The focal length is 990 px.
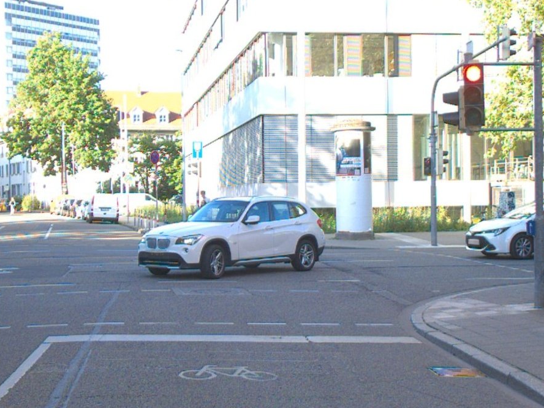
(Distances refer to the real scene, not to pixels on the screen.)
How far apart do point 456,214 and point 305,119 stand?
24.8 feet

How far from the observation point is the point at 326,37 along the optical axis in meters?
52.5

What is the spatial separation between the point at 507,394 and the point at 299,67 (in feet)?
117

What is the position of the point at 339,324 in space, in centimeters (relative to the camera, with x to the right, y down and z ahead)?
(85, 146, 1258)

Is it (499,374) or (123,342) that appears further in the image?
(123,342)

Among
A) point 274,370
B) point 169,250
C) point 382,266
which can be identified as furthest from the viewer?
point 382,266

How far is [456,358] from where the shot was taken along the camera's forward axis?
10.3 metres

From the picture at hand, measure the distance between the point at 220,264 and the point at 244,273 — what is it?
126 cm

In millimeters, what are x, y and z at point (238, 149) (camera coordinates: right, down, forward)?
(-1914, -2965, 55983)

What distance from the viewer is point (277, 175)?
47.3 meters

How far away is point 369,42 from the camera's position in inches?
2108

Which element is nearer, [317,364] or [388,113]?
[317,364]

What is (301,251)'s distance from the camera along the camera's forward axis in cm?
2093

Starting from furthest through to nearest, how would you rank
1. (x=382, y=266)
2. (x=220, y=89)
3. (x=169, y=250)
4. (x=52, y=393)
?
(x=220, y=89), (x=382, y=266), (x=169, y=250), (x=52, y=393)

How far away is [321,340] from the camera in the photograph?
11220 mm

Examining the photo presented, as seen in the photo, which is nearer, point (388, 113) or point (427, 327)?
point (427, 327)

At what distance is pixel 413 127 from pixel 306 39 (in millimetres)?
11848

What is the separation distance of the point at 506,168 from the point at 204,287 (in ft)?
108

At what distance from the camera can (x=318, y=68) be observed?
171 ft

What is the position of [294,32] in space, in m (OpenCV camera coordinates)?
(1.06, -7.80, 47.27)

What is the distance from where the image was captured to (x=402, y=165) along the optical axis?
4826 cm

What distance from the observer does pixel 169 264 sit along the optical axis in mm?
19271

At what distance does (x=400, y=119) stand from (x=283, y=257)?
94.6 ft
